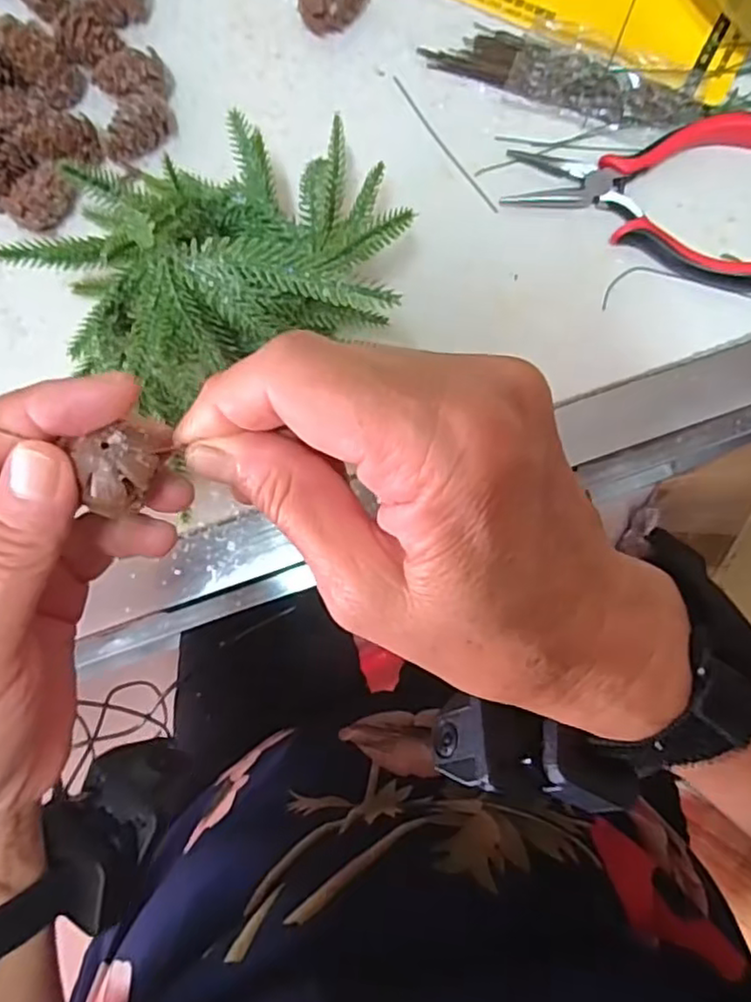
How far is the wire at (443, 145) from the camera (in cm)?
32.1
